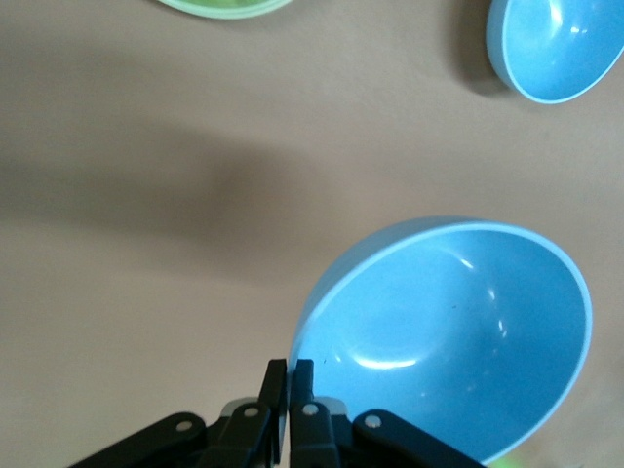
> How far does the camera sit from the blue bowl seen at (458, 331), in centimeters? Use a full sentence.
The depth of the blue bowl seen at (458, 331) is 20 centimeters.
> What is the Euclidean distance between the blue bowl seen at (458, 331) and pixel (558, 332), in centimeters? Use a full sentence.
Going straight from the blue bowl seen at (458, 331) to pixel (558, 332) covers 5 centimeters.
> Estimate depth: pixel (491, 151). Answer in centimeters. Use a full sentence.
In camera coordinates, pixel (491, 151) has a depth of 41 centimeters.
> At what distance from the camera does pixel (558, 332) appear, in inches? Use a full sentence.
From where the picture was taken, pixel (558, 332) is about 7 inches away.
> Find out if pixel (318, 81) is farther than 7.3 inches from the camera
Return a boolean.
true
